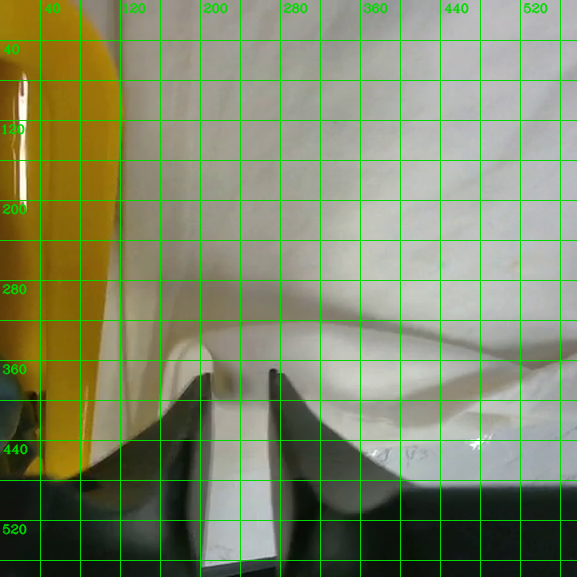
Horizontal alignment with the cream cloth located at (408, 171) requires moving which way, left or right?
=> Right.
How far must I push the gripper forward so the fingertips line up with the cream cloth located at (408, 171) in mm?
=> Approx. 77 mm.
